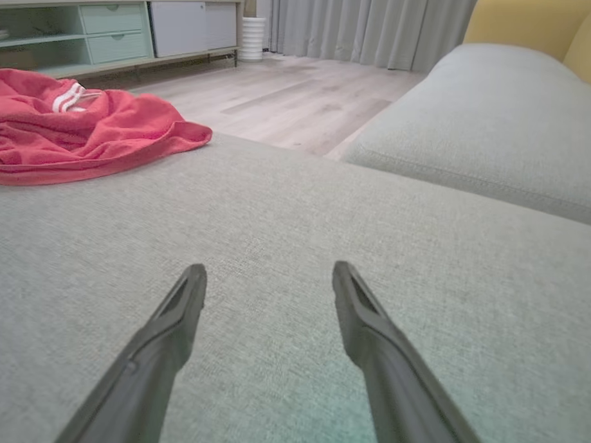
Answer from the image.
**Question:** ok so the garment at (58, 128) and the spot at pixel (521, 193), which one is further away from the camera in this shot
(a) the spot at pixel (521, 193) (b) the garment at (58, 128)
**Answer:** a

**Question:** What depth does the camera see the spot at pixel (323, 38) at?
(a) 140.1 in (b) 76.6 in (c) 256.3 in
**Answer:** a

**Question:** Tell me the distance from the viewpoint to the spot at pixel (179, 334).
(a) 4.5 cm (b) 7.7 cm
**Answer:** b

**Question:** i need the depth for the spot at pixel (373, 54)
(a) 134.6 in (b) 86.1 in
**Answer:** a

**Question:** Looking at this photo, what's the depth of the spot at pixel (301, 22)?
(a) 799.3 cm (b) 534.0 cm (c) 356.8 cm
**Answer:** c

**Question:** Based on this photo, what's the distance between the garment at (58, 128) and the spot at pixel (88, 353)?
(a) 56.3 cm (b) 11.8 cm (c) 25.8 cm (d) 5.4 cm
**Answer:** c

